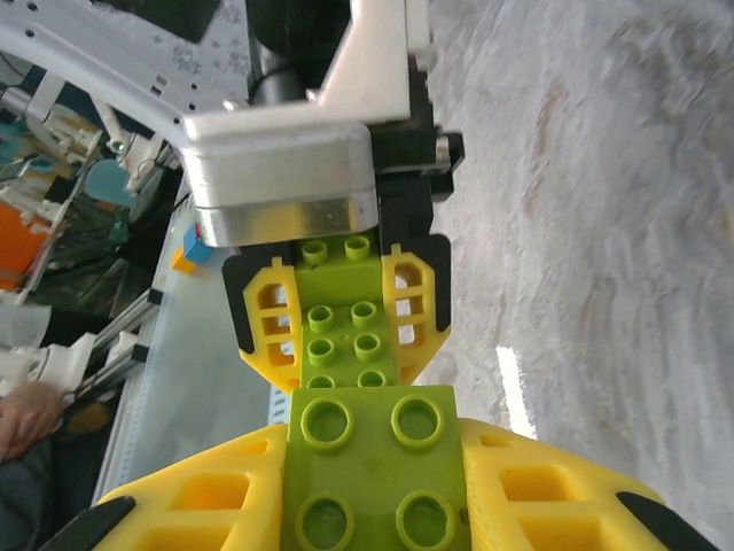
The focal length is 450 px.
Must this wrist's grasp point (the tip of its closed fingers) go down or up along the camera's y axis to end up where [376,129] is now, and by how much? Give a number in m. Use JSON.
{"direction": "up", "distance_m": 0.069}

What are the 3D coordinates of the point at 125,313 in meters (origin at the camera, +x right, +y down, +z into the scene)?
(-0.486, 0.076, 0.890)

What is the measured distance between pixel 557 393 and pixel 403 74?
21.8 cm

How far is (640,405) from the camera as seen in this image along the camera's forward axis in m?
0.225

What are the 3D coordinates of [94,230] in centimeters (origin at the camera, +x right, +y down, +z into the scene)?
(-207.8, -34.8, 337.1)

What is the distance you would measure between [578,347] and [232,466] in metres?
0.235

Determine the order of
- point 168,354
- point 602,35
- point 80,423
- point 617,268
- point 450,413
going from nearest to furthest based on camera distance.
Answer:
point 450,413 → point 617,268 → point 602,35 → point 168,354 → point 80,423

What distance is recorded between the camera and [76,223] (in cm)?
330.4

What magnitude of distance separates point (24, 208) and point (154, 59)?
353.0 cm

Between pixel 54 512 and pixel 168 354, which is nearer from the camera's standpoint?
pixel 168 354

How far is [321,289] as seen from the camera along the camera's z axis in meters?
0.163

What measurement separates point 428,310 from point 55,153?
432.3cm

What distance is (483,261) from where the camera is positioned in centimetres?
33.3

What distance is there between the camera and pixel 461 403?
29.8cm

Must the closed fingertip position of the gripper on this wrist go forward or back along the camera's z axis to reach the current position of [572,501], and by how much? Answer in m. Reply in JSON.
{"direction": "back", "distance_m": 0.028}

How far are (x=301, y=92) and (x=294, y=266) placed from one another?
6.4 cm

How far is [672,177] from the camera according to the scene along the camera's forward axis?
25.7cm

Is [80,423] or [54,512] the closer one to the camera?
[54,512]

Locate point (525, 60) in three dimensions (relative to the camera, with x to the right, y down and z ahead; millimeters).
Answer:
(136, -187, 385)

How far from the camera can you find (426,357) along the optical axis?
0.579 ft

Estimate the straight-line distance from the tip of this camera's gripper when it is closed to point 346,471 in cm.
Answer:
1.7

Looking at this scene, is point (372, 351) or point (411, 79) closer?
point (411, 79)

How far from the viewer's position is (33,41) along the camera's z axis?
0.332 meters

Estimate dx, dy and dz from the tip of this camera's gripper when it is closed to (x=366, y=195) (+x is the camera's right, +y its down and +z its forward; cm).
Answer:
(-0.2, -5.3, 0.7)

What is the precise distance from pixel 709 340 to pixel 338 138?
0.218 metres

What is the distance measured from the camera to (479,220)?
1.152ft

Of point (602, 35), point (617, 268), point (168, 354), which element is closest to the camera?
point (617, 268)
